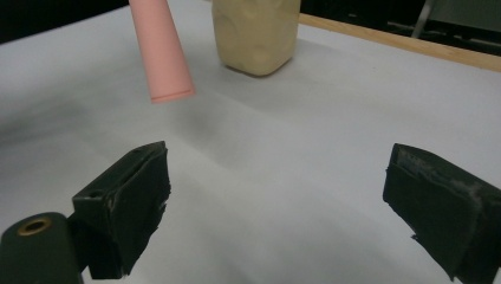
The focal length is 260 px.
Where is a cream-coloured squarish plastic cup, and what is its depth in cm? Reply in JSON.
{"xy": [254, 23], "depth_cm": 26.1}
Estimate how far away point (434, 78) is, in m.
0.301
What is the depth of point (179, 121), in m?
0.261
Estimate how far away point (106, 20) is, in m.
0.470
